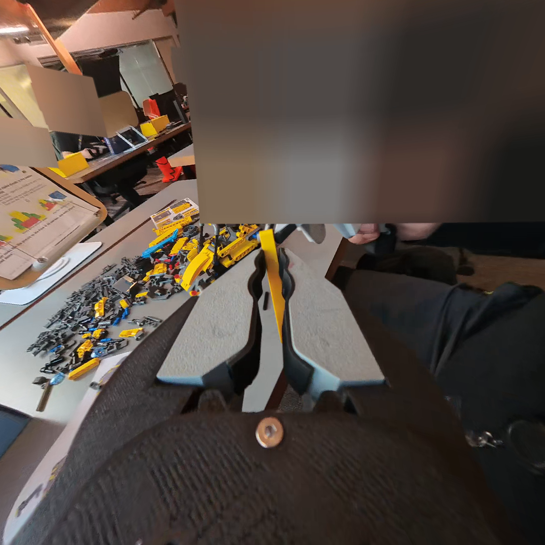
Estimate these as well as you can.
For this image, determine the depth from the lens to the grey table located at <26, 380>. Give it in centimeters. around 33.9 centimeters
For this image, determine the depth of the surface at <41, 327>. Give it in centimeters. around 42.9 centimeters
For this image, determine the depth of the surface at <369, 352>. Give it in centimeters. around 7.2 centimeters
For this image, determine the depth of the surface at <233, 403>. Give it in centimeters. around 22.8 centimeters
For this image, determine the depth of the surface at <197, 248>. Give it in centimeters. around 37.6 centimeters
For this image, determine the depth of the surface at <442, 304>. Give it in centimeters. around 33.3 centimeters
